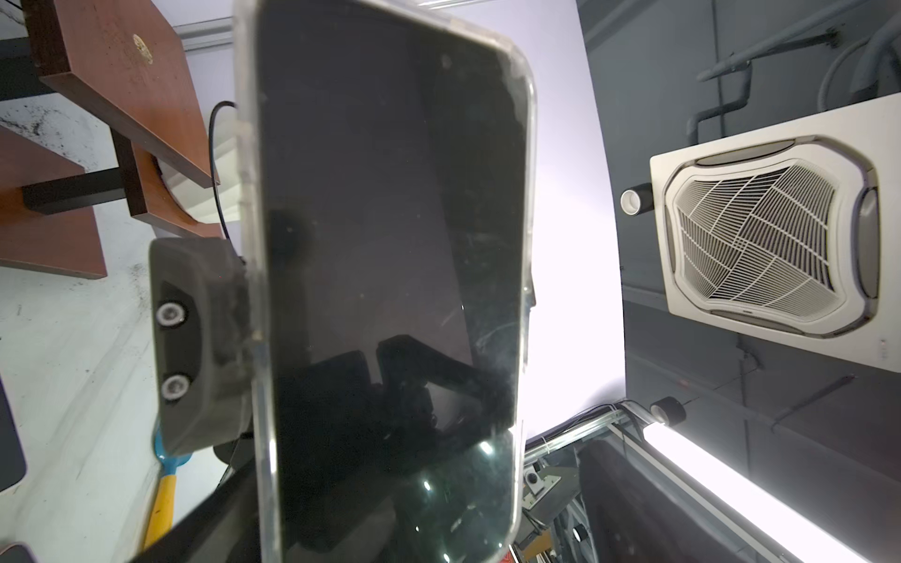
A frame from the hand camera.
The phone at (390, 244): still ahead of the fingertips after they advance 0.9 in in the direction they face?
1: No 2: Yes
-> 1
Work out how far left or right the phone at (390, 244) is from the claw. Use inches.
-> 0.5 in to the left
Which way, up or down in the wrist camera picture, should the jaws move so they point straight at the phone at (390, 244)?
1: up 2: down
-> 1
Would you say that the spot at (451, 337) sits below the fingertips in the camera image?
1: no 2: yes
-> 1
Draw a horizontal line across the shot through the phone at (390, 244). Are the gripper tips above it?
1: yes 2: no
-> 2
